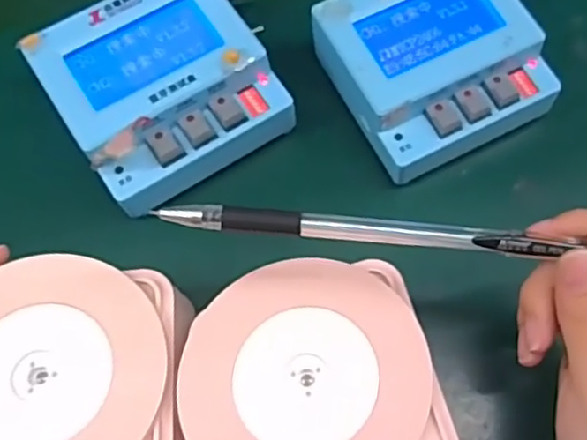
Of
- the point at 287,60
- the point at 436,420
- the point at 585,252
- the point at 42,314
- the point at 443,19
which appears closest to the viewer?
the point at 585,252

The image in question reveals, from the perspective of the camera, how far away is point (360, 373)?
10.75 inches

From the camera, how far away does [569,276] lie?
0.751 feet

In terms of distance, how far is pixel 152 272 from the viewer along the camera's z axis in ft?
0.995

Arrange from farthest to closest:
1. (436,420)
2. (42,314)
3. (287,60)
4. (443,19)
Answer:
(287,60) → (443,19) → (42,314) → (436,420)

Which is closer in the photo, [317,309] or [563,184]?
[317,309]

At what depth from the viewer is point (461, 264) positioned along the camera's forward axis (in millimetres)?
352

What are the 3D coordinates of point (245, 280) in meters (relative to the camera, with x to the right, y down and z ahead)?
(-0.020, 0.026, 0.290)

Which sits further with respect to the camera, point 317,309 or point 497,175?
point 497,175

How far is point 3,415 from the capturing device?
0.921ft

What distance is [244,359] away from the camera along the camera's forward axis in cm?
27.8

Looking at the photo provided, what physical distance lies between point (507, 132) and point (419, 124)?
0.059 meters

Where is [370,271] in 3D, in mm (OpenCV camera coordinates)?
(34, 23, 290)

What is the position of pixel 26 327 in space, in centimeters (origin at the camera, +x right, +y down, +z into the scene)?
(-10.9, 4.5, 29.2)

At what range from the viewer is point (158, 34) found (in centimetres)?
35.0

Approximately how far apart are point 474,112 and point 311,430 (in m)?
0.175

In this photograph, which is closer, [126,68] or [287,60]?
[126,68]

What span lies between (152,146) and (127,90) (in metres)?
0.031

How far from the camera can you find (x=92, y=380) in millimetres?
284

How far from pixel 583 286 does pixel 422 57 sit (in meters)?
0.156

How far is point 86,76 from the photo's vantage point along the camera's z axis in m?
0.346

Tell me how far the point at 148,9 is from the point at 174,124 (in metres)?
0.066
